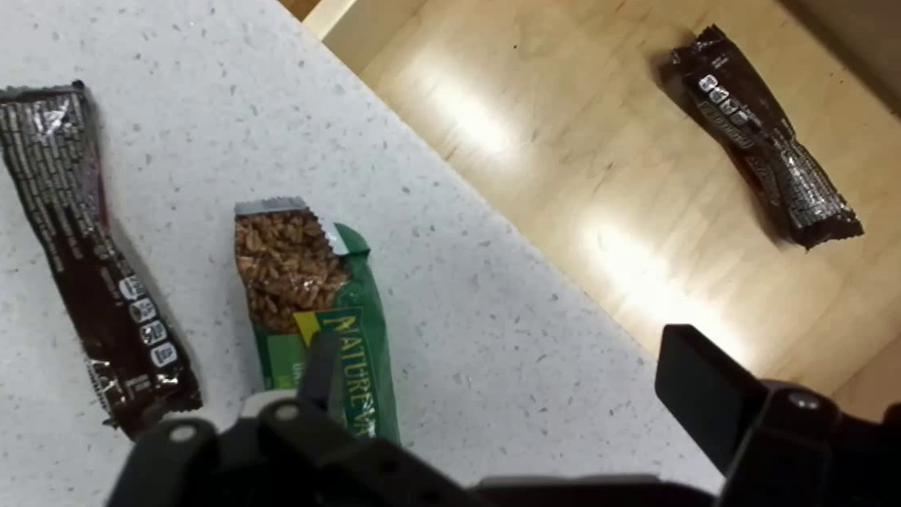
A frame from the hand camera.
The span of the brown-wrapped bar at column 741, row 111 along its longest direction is 13.2cm.
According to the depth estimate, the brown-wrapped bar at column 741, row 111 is 31.7cm from the camera.
